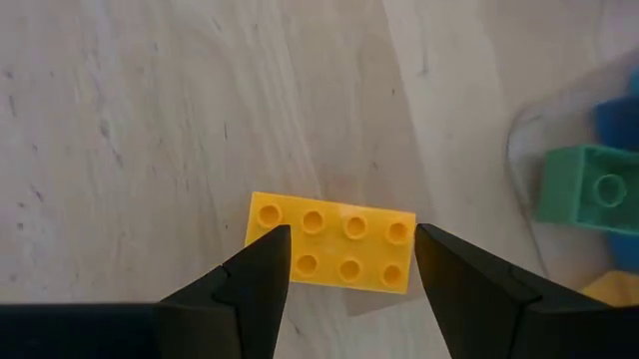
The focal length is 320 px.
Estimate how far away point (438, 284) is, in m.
0.09
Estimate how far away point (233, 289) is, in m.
0.06
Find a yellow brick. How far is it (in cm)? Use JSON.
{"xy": [353, 239], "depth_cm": 12.5}
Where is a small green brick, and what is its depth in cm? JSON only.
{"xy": [589, 198], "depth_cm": 12.8}
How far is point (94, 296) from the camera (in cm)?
13.5
